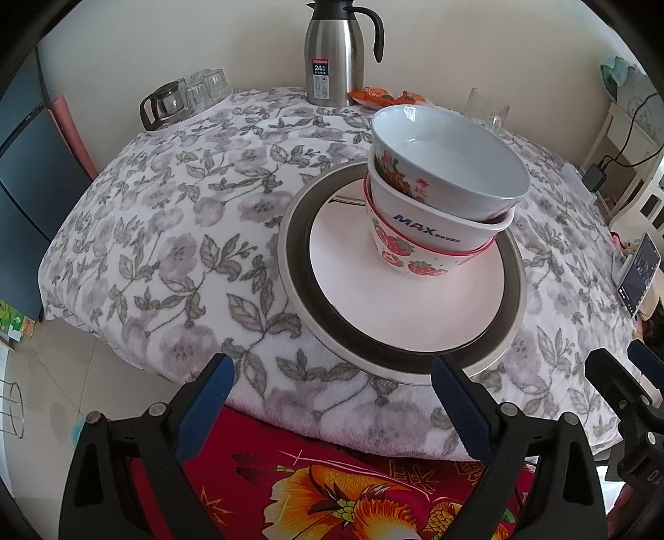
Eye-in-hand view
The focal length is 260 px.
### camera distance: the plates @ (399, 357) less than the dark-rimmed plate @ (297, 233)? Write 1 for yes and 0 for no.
1

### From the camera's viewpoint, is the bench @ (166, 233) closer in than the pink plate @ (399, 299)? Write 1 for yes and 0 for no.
0

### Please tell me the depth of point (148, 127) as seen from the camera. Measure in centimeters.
Point (148, 127) sits about 44.1 centimeters away.

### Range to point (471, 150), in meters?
About 0.161 meters from the camera.

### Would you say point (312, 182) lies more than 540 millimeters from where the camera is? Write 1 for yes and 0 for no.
0

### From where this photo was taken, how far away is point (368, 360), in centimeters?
Roughly 16.3 centimeters.

